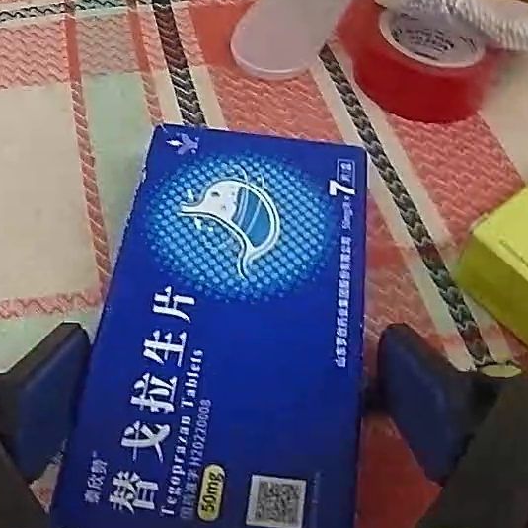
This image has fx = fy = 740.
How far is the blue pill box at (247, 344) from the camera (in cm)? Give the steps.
True size ≈ 5.2 cm
Edge pixels: (96, 326), (363, 358)
Size in the image = √((363 − 96)² + (358 − 326)²) = 269 px
Depth = focal length × true size ÷ size in the image = 740 × 5.2 ÷ 269 = 14.3 cm
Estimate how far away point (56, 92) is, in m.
0.225
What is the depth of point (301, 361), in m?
0.136
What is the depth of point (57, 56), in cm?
23.6
